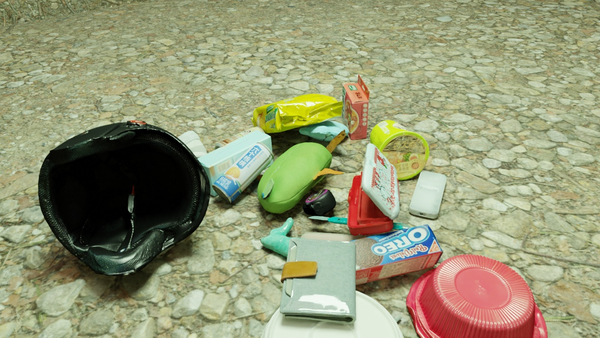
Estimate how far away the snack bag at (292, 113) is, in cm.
103.9
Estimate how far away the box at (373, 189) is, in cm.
75.6
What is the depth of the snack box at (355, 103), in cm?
108.0
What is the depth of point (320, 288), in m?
0.59
